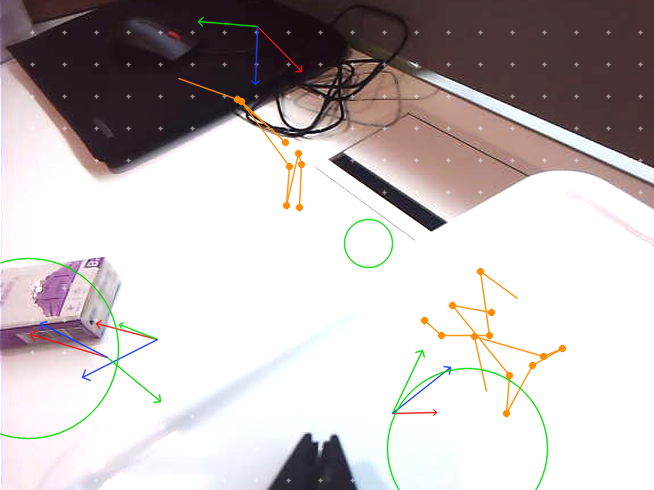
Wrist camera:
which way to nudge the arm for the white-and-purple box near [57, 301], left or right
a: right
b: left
b
